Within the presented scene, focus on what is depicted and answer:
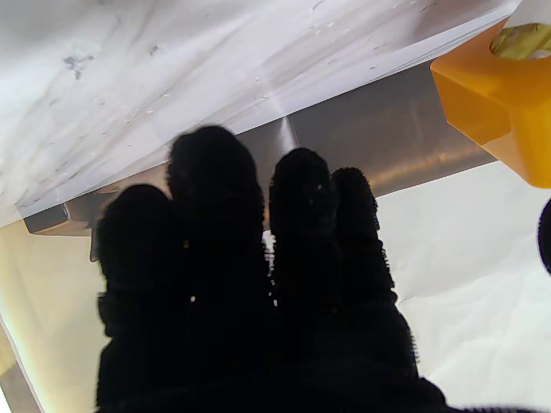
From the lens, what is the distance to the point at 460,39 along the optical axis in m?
0.402

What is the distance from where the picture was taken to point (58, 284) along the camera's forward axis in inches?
24.92

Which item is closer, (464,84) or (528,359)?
(464,84)

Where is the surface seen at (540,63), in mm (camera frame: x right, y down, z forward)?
(147, -80, 162)

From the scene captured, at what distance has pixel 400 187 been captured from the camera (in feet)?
1.667

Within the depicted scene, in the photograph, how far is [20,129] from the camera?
201 millimetres

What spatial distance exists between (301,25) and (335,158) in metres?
0.348

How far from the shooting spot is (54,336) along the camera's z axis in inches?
25.28

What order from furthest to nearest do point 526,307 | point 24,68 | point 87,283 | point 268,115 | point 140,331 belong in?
point 87,283, point 526,307, point 268,115, point 24,68, point 140,331

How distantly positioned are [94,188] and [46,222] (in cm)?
14.3

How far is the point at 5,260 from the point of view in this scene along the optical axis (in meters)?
0.648

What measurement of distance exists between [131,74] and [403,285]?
1.663 feet

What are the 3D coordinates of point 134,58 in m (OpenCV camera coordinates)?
(-0.069, -0.074, 0.161)

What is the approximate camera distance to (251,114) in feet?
1.352

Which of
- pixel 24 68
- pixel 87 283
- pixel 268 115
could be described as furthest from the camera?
pixel 87 283

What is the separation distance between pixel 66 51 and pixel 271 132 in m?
0.416

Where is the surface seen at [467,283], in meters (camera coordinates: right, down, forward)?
(0.332, 0.133, 0.516)

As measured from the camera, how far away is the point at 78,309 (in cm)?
63.0

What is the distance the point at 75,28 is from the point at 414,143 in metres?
0.481

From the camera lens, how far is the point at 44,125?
0.688ft

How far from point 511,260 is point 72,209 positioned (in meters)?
0.793

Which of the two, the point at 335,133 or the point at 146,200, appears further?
the point at 335,133
